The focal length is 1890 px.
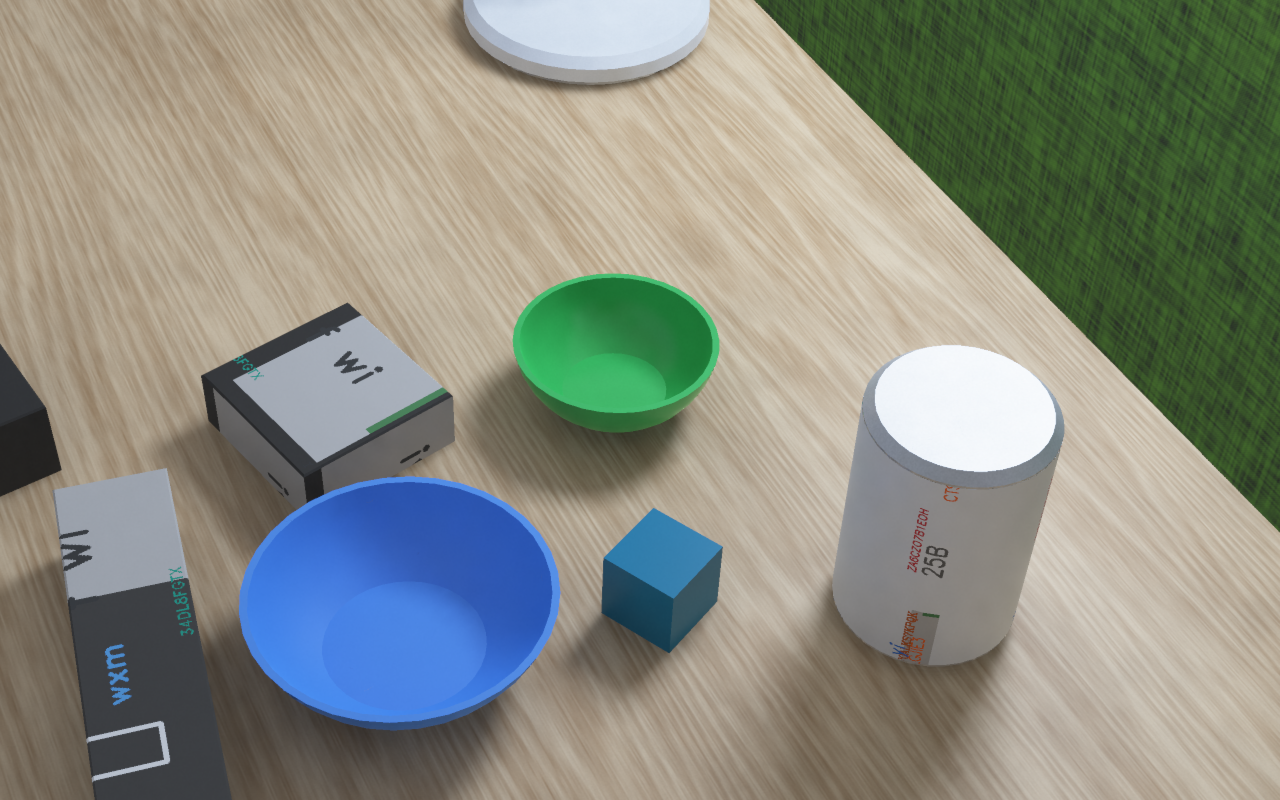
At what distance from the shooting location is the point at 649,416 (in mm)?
799

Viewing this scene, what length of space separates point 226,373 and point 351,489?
9.4 cm

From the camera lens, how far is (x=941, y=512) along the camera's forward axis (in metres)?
0.679

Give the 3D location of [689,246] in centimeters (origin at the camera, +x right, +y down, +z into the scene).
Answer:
(2.4, -7.5, 92.4)

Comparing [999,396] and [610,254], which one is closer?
[999,396]

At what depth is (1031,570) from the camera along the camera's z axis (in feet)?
2.566

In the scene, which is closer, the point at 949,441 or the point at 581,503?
the point at 949,441

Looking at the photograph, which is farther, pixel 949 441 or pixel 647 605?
pixel 647 605

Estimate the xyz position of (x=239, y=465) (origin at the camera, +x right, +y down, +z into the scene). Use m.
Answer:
(-0.171, 0.028, 0.807)

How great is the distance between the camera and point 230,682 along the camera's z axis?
0.725 m

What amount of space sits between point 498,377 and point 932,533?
9.61 inches

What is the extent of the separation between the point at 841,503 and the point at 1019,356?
13.1 cm

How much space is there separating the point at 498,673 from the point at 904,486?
17.0cm

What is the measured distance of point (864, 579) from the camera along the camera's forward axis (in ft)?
2.381

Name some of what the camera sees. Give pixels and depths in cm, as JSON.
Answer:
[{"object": "block", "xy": [661, 579], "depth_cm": 72.7}]

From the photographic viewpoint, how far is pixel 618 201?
3.109 feet

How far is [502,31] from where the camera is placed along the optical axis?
1.021 metres

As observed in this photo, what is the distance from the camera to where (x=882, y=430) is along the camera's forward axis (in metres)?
0.682
